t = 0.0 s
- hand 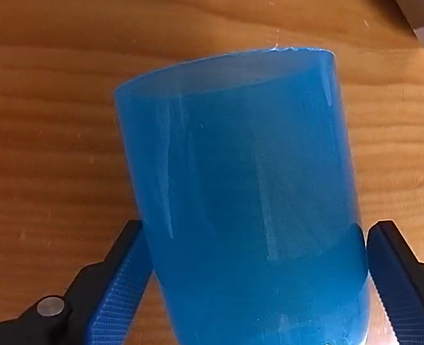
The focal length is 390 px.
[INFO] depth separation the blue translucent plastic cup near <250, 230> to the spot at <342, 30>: 8.5 centimetres
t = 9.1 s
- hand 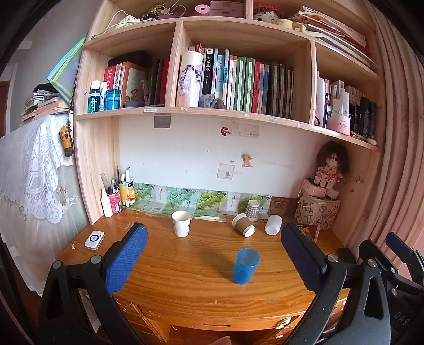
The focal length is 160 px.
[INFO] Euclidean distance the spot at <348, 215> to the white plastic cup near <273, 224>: 37.7 centimetres
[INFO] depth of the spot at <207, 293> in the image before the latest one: 9.5 centimetres
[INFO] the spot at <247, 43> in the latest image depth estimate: 40.7 centimetres
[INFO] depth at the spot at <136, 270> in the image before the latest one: 10.6 centimetres
